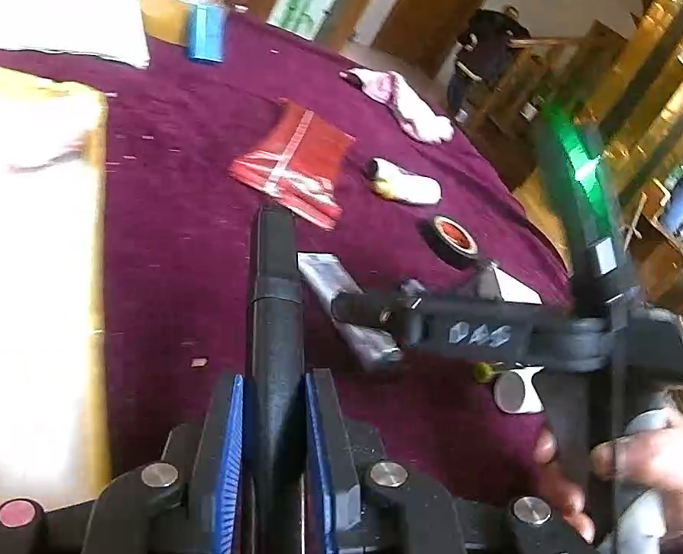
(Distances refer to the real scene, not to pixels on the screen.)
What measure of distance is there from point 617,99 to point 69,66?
92.54 inches

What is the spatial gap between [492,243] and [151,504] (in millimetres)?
501

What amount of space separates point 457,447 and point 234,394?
0.203 m

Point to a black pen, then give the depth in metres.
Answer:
[273,343], 0.119 metres

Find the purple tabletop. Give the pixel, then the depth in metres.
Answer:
(180, 160), 0.318 metres

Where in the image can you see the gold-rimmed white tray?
(93, 188)

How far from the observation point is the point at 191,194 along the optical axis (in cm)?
29.8

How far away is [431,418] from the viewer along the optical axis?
0.897 feet

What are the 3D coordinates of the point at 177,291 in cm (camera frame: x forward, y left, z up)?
(23.7, 8.6, -0.8)

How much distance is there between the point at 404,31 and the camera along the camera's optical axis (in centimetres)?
453.4

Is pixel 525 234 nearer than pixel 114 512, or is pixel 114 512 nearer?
pixel 114 512

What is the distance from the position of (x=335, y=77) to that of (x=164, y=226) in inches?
19.21

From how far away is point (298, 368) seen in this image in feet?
0.382

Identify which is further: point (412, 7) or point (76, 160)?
point (412, 7)

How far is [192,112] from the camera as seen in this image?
0.374 m

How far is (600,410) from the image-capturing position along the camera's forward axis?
0.183 m

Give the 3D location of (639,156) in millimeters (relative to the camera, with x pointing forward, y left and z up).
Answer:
(1900, -1465, 555)

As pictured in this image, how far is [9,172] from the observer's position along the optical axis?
20.4cm

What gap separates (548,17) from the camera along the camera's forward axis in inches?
165.51

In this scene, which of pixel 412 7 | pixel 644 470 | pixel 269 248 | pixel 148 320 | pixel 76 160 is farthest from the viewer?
pixel 412 7
